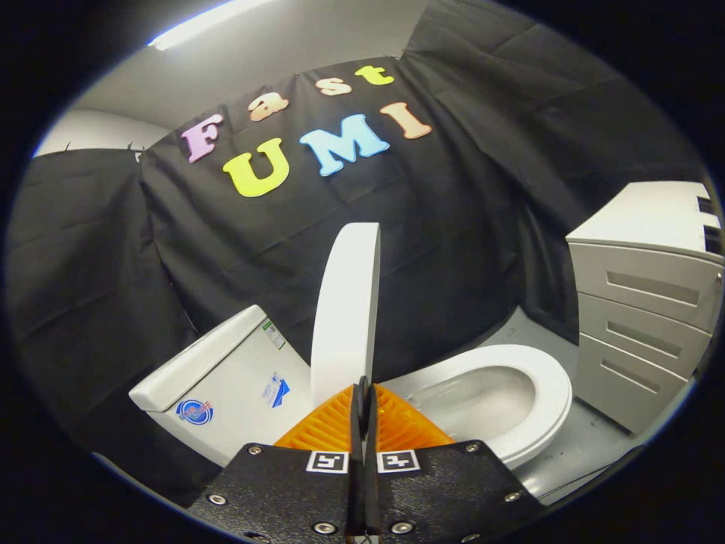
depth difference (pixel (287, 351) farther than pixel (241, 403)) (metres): 0.17
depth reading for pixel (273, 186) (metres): 0.94
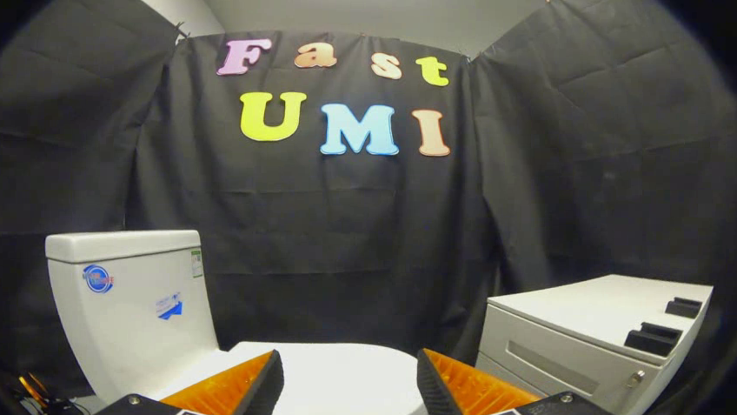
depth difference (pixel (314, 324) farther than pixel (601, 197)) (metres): 0.32
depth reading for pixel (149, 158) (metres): 0.91
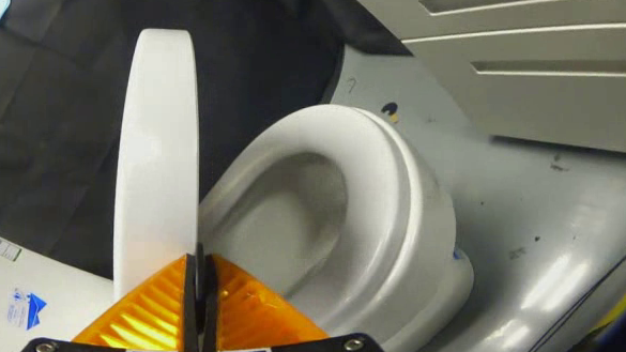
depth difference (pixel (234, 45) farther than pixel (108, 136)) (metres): 0.14
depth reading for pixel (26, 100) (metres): 0.69
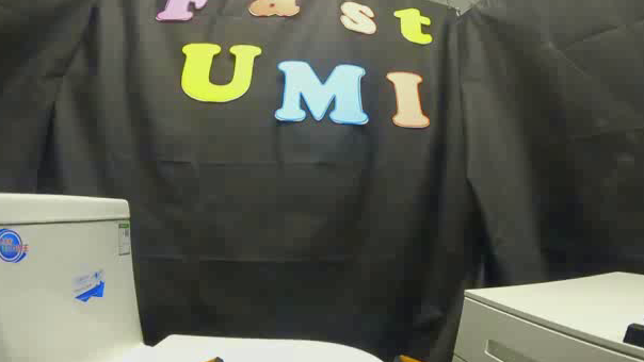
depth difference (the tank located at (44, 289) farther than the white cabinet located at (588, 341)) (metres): 0.09
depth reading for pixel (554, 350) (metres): 0.27
